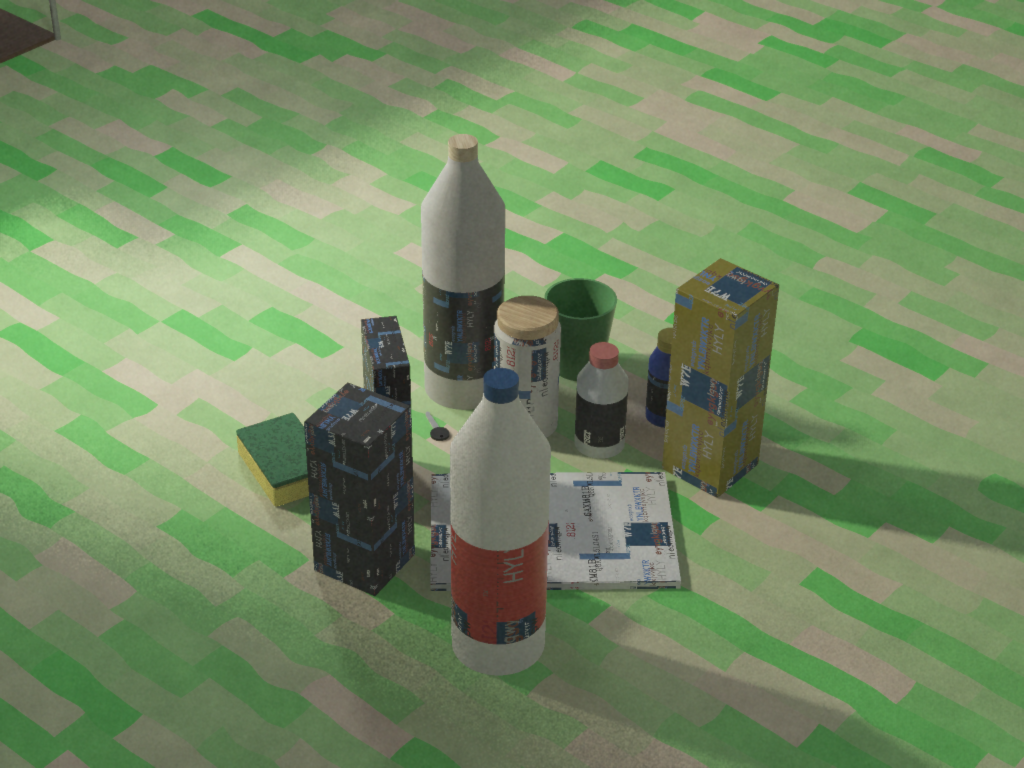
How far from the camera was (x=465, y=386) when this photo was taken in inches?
79.99

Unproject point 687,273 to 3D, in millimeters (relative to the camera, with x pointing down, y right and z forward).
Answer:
(-134, 213, 2272)

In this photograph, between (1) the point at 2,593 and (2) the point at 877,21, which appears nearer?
(1) the point at 2,593

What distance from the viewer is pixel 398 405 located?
68.85 inches

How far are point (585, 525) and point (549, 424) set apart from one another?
0.153 m

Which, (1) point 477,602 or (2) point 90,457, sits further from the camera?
(2) point 90,457

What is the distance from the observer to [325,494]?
1.769 meters

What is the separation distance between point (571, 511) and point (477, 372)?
211 millimetres

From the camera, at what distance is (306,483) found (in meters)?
1.918

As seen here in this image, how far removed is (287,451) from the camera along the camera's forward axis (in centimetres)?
194.0

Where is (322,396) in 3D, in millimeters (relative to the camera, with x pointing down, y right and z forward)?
(14, -209, 2067)

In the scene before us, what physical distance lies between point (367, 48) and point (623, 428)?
38.74 inches

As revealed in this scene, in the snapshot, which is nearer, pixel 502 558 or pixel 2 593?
pixel 502 558

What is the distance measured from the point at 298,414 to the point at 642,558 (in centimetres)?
43.3

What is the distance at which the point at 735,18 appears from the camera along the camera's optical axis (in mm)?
2828

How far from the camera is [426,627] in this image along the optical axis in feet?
5.842

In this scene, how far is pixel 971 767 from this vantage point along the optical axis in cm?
165.0

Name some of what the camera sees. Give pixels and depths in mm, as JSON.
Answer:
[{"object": "box", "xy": [719, 375], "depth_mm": 1850}, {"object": "jar", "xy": [531, 354], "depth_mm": 1928}]
